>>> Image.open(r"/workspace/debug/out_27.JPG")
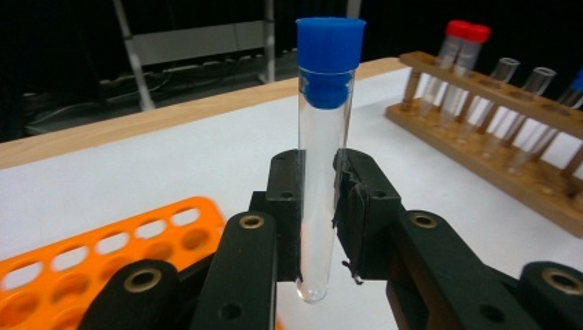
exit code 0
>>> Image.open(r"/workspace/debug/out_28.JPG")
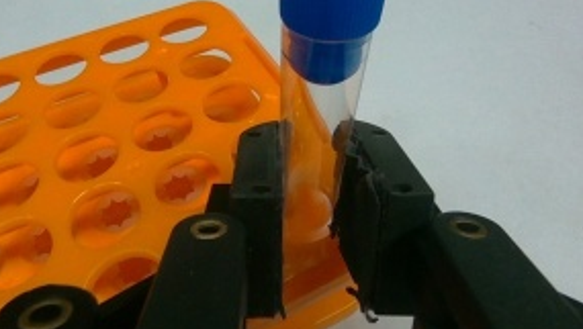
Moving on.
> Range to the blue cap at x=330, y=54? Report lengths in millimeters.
57 millimetres
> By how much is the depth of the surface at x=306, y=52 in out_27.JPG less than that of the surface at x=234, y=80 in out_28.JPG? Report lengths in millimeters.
85 millimetres
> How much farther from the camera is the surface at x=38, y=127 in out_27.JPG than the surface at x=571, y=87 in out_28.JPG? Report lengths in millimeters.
1259 millimetres
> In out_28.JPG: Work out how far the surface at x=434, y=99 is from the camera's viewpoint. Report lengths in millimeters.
206 millimetres
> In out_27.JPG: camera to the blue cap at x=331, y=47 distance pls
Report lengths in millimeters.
58 millimetres
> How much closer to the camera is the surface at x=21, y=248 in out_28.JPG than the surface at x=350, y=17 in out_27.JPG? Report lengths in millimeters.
2415 millimetres
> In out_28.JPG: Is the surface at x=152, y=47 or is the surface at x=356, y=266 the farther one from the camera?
The surface at x=152, y=47
